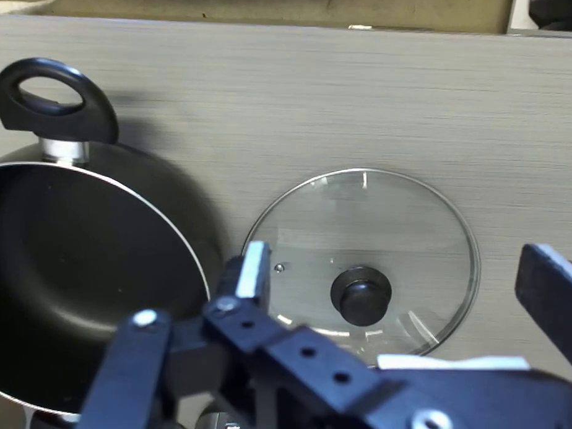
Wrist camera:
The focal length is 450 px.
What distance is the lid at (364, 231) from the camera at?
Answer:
0.46 m.
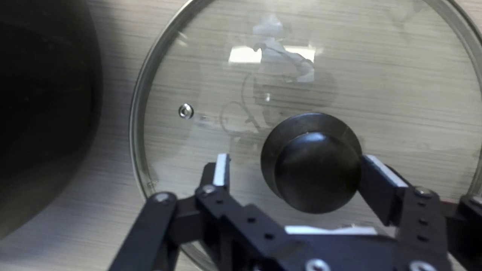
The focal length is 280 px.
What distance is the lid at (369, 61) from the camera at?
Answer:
0.18 m.
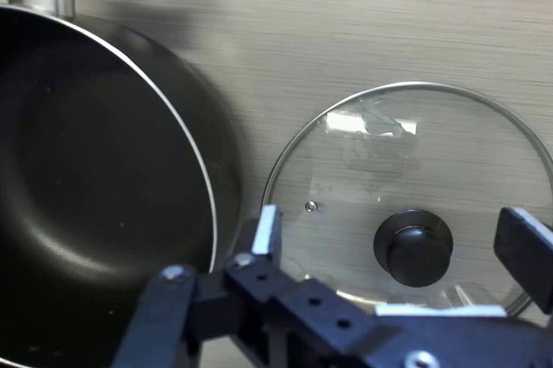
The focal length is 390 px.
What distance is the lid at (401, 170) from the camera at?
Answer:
0.32 m.
